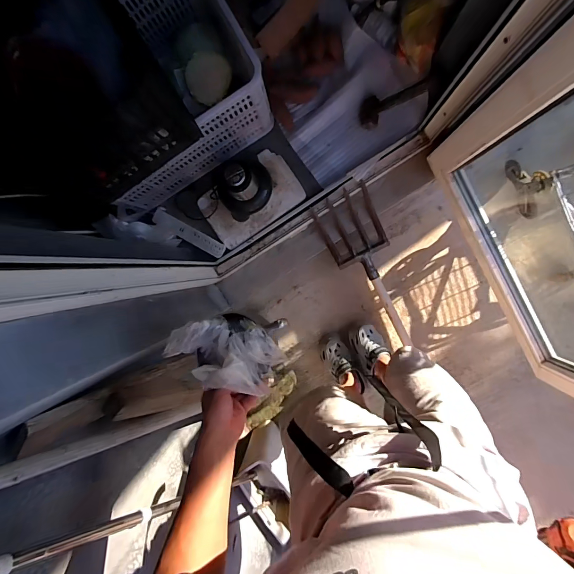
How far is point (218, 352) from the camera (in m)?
0.518
